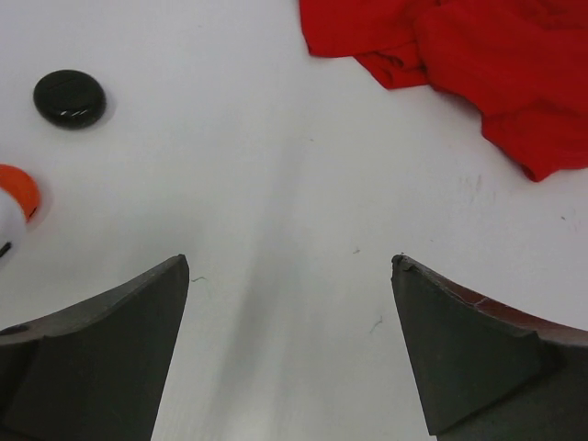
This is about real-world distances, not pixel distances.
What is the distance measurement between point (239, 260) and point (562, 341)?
0.727 ft

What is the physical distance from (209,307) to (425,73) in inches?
12.53

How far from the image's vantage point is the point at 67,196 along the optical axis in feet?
0.841

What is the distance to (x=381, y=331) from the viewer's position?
26.9 centimetres

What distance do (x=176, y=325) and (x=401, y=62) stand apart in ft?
1.130

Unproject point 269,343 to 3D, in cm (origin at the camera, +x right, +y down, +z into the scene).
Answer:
(-1.7, 8.4, 24.9)

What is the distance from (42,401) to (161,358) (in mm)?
56

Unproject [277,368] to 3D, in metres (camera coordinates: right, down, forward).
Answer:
(-0.012, 0.100, 0.243)

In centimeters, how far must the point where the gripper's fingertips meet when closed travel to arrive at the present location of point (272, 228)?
13.3

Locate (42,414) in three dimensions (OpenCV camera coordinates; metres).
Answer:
(-0.046, 0.035, 0.065)

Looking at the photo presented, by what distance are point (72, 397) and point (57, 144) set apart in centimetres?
25.7

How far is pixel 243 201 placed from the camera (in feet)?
0.933

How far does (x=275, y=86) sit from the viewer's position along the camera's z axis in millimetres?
335

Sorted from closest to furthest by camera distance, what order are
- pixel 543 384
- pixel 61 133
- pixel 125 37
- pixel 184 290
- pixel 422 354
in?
pixel 543 384, pixel 422 354, pixel 184 290, pixel 61 133, pixel 125 37

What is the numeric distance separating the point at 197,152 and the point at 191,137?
0.051 ft

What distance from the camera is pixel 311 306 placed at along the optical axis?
265 mm

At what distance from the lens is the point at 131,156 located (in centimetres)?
27.8

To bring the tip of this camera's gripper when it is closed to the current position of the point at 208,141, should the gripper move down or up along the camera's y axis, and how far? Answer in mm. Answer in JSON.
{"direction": "up", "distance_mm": 84}

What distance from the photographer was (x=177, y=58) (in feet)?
1.062

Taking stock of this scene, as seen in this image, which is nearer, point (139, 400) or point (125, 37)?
point (139, 400)

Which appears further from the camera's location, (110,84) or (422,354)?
(110,84)

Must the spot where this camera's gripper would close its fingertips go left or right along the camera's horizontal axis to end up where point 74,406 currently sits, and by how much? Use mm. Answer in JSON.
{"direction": "left", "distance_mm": 42}

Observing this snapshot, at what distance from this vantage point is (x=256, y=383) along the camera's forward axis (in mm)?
237

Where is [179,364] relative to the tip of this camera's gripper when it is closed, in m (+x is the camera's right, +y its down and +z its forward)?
(-0.072, 0.076, 0.082)

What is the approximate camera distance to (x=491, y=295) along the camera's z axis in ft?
0.987

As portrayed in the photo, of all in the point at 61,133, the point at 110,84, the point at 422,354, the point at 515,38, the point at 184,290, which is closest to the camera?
the point at 422,354

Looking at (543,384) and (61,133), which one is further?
(61,133)
